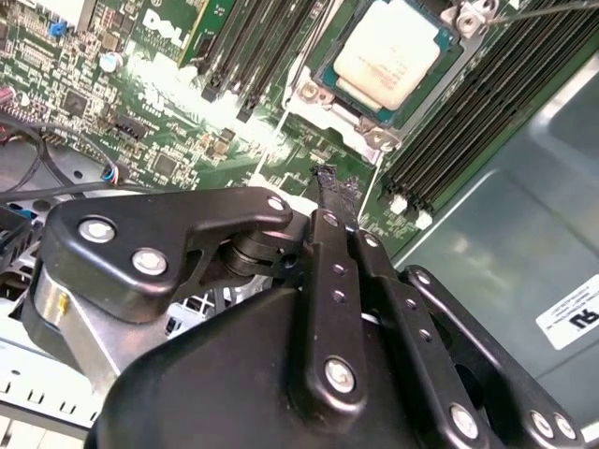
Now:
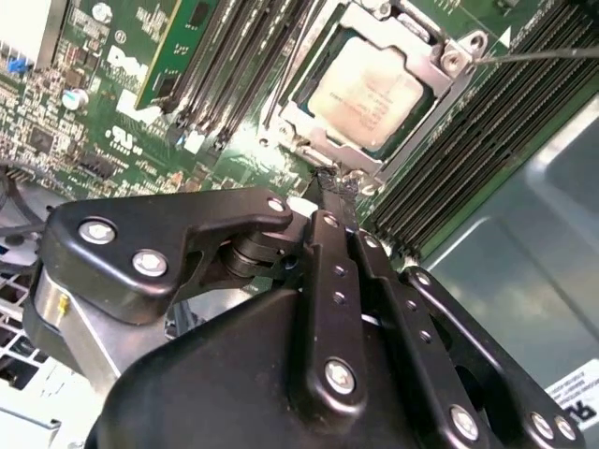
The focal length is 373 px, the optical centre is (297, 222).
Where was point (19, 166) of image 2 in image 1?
[52, 128]
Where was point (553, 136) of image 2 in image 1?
[555, 93]
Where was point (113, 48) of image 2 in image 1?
[149, 11]
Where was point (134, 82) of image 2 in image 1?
[168, 45]
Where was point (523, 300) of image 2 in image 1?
[532, 237]
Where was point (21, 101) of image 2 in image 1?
[56, 65]
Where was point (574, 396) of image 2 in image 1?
[580, 306]
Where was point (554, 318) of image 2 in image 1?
[561, 248]
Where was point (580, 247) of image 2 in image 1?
[583, 186]
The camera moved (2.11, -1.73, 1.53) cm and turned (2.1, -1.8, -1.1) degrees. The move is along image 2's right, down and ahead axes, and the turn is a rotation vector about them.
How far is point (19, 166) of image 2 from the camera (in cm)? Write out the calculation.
In image 1: (52, 128)
Lens distortion: small
Corrected for the turn = (52, 128) rotated by (-2.1, 1.8, 1.1) degrees = (72, 140)
Shift in x = 72 − 19 = 53 px
Pixels from centre = 72 − 297 = -225 px
Depth = (focal length × move right − pixels from centre × move ahead) / shift = (373 × 2.11 − (-225) × 1.53) / 53 = (787.03 − (-344.25)) / 53 = 1131.28 / 53 = 21.3 cm
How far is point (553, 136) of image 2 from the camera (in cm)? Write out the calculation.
In image 1: (555, 93)
Lens distortion: small
Corrected for the turn = (555, 93) rotated by (-2.1, 1.8, 1.1) degrees = (572, 111)
Shift in y = 111 − 136 = -25 px
Pixels from centre = 111 − 222 = -111 px
Depth = (focal length × move down − pixels from centre × move ahead) / shift = (373 × (-1.73) − (-111) × 1.53) / (-25) = (-645.29 − (-169.83)) / (-25) = -475.46 / (-25) = 19.0 cm
